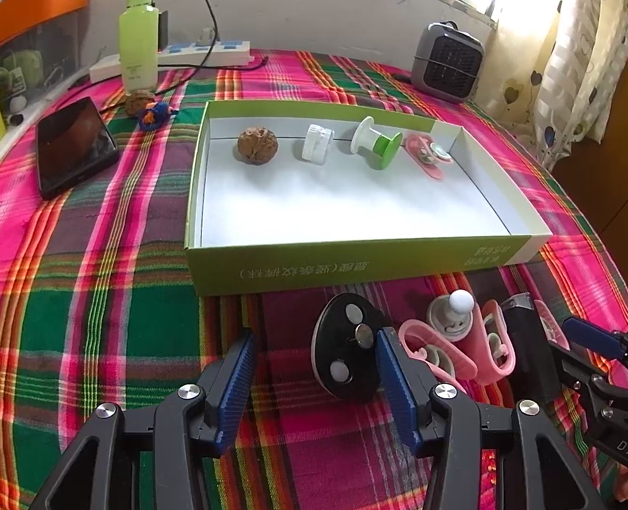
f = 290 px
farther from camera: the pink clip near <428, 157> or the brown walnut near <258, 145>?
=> The pink clip is more distant.
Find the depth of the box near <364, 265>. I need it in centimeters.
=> 13.9cm, roughly.
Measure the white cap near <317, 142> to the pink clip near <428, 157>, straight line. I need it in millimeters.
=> Around 105mm, point to point.
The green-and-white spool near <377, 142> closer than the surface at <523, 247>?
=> no
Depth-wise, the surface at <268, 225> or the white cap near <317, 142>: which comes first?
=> the surface at <268, 225>
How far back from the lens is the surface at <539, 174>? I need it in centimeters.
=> 33.4cm or so.
